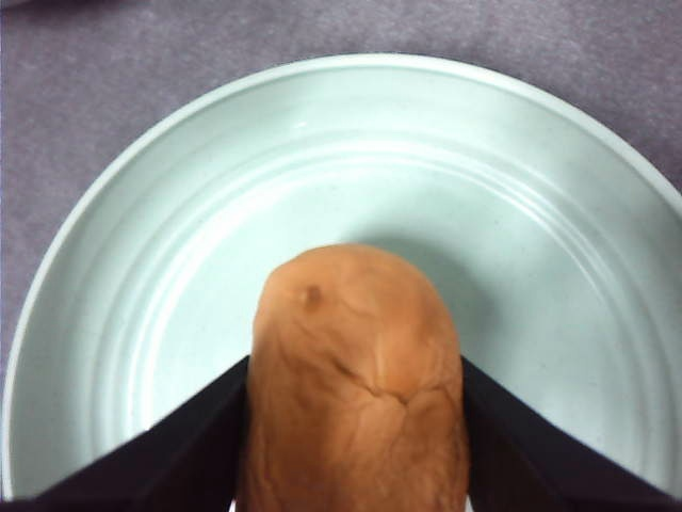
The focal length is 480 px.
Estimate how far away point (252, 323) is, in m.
0.148
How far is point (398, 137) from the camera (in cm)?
14.0
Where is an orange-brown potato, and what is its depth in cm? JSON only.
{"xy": [358, 429], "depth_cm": 8.8}
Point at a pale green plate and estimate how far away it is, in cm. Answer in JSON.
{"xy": [544, 228], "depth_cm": 13.5}
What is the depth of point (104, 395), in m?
0.149
